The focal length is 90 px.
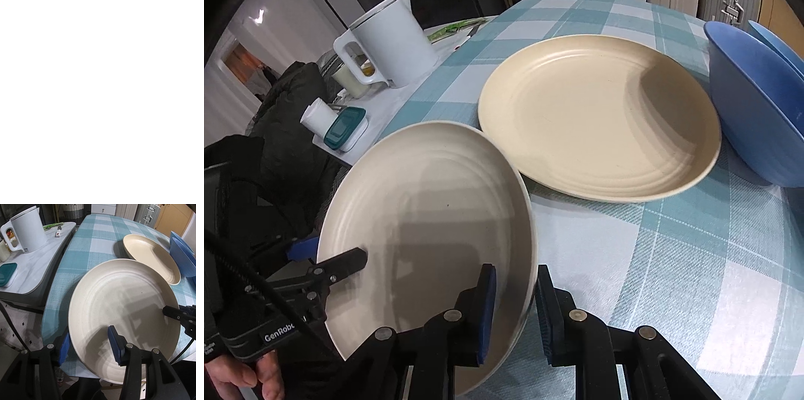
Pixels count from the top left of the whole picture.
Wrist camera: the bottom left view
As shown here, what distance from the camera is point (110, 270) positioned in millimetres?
145

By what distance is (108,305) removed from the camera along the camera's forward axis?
13.8 cm

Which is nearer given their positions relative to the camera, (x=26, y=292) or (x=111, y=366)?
(x=111, y=366)

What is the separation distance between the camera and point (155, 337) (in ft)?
0.423

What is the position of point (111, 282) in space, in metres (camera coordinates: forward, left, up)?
(0.149, -0.022, 0.031)

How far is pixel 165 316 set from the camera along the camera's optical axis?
0.470 feet

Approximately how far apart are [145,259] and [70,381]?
70.2 centimetres

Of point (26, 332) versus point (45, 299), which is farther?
point (26, 332)

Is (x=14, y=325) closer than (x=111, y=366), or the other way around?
(x=111, y=366)

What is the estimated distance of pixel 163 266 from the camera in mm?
216

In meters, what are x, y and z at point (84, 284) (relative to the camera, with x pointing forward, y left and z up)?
(0.125, 0.018, 0.025)

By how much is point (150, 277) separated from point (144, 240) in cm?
18.3

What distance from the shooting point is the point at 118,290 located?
0.148 metres

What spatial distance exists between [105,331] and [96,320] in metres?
0.020

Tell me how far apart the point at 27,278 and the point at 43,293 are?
0.087 meters

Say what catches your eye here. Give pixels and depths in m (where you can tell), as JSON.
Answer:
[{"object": "white kettle", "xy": [26, 230]}, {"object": "checked table", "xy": [85, 253], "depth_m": 0.192}, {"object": "cup", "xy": [1, 250]}, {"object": "white ridged plate", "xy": [121, 300], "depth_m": 0.144}, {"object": "side table", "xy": [33, 261], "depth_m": 0.280}, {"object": "teal-lidded box", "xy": [4, 274]}]

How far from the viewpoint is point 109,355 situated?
109mm

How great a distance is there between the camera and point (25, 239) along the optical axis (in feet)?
0.766
